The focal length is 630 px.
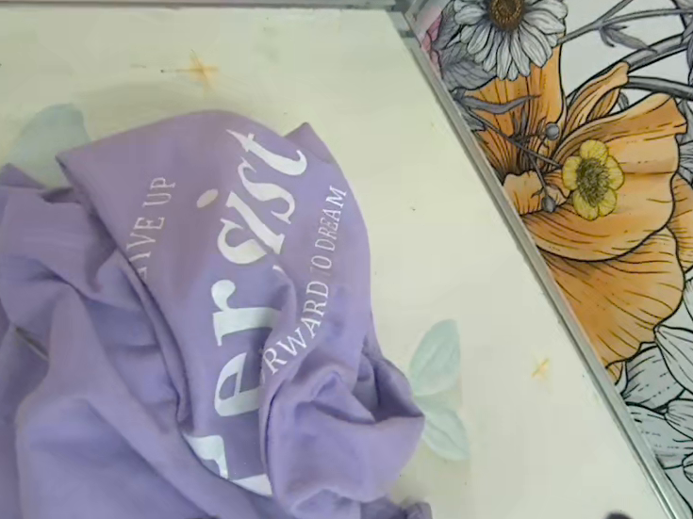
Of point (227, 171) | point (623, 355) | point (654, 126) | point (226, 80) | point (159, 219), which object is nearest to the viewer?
point (159, 219)

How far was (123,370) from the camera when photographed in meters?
0.26

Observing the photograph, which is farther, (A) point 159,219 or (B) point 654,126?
(B) point 654,126

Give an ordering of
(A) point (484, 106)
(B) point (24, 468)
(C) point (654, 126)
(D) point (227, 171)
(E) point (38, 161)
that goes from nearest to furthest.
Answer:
(B) point (24, 468), (D) point (227, 171), (E) point (38, 161), (C) point (654, 126), (A) point (484, 106)

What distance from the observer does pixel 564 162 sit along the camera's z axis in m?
0.55

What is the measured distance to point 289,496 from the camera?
0.827 ft

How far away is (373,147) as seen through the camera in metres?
0.48

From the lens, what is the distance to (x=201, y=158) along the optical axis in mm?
299

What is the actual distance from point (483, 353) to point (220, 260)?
0.797 feet

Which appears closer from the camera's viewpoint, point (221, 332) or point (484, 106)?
point (221, 332)

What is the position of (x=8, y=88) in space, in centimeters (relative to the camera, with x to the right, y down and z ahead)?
(-18.3, -9.0, 36.1)

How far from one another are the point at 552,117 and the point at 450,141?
0.10 meters

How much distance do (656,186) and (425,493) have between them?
295 millimetres

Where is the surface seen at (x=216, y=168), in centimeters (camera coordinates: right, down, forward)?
(-5.8, -4.0, 29.4)

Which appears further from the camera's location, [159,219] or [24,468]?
[159,219]

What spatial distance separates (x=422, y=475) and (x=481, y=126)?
1.138 ft

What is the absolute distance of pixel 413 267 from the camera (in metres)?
0.45

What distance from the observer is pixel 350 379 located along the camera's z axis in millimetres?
283

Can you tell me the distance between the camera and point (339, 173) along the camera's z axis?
329 millimetres

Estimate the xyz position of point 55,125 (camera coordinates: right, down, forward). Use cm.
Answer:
(-15.9, -7.1, 36.5)

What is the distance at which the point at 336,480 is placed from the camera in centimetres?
26.2

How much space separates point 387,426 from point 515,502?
164 millimetres

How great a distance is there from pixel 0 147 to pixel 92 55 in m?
0.08
